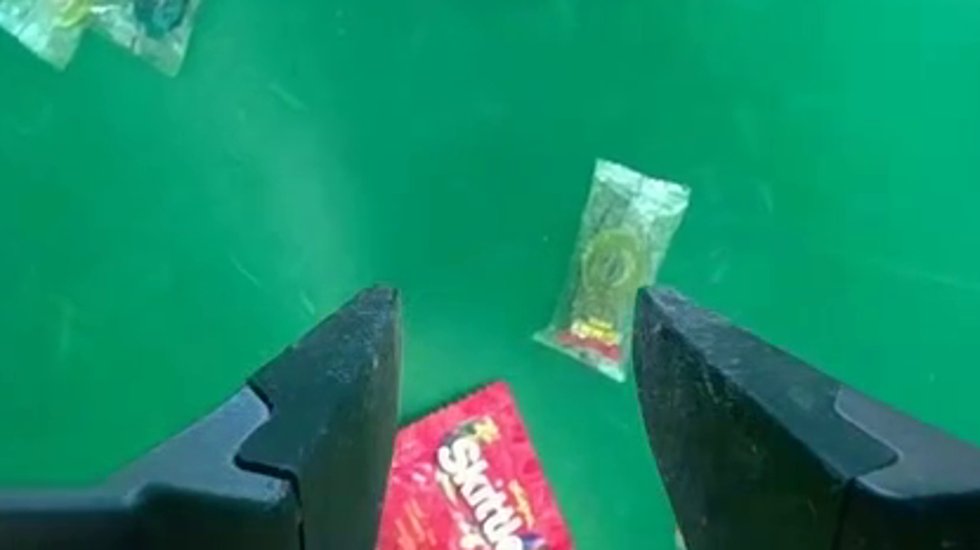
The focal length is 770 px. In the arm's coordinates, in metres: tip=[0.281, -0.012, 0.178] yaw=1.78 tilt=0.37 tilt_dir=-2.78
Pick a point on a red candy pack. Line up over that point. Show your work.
Red candy pack: at (475, 541)
Spot straight below the gripper: (520, 248)
Offset right in the picture ≈ -0.016 m
Offset up in the picture ≈ -0.111 m
Picture right, in the arm's axes = (cos(yaw), sin(yaw)) = (cos(1.78), sin(1.78)) = (-0.208, 0.978)
Picture up, in the arm's axes = (-sin(yaw), cos(yaw)) = (-0.978, -0.208)
Move = offset right · picture right + offset up · picture up = -0.016 · (-0.208, 0.978) + (-0.111) · (-0.978, -0.208) = (0.112, 0.007) m
Goal = tip + move = (0.281, -0.012) + (0.112, 0.007) = (0.393, -0.005) m
Distance to move = √(0.112² + 0.007²) = 0.112 m
Lined up before the move (within 0.02 m)? 0.112 ≥ 0.02, so no
